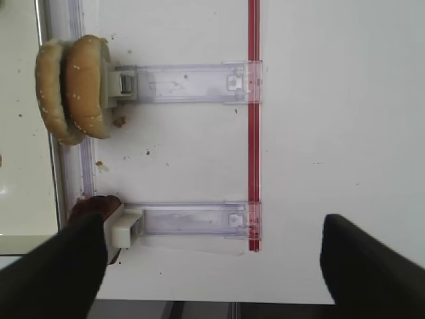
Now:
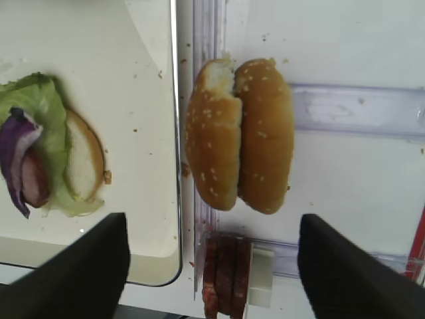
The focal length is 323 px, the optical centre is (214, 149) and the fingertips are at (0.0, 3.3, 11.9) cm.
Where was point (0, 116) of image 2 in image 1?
out of view
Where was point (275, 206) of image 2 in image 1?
[96, 123]
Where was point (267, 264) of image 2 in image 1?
[133, 217]
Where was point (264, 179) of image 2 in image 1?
[80, 98]
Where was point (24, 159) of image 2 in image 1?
out of view
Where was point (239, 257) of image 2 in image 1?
[102, 203]
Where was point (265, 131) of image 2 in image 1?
[78, 65]
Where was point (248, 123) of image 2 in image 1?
[68, 62]
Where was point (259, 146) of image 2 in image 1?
[75, 75]
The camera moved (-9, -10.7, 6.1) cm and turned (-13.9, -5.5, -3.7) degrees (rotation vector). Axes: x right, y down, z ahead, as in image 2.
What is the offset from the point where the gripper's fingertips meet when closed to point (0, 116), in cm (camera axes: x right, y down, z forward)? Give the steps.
Match in image 1: out of view, so can't triangulate
Depth by eye ~ 23.8 cm
Right of the camera ~ -15.6 cm
Down from the camera ~ -2.4 cm
From the fingertips = (right, down, depth) - fingertips = (-15.6, -2.4, 23.8) - (0.0, 3.3, 11.9) = (-15.6, -5.7, 11.9) cm
Is that point where the fingertips would close? no
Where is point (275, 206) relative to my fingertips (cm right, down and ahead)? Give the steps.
Match in image 1: (96, 123)
Lens distortion: small
With the camera's turn undone = (96, 123) rotated by (13.9, 5.5, 3.7) degrees = (129, 36)
Shift in y = 36 - 206 = -170 px
Pixels from centre = 36 - 149 = -113 px
Depth = (focal length * move down - pixels from centre * move ahead) / shift = (323 * (-10.7) - (-113) * 6.1) / (-170) = (-3456.1 - (-689.3)) / (-170) = -2766.8 / (-170) = 16.3 cm
Right of the camera = (x - centre x) * depth / focal length = (275 - 214) * 16.3 / 323 = 3.1 cm
Down from the camera = (y - centre y) * depth / focal length = (206 - 149) * 16.3 / 323 = 2.9 cm
From the fingertips = (right, down, depth) - fingertips = (3.1, 2.9, 16.3) - (0.0, 3.3, 11.9) = (3.1, -0.4, 4.4) cm
Is that point where the fingertips would close? no
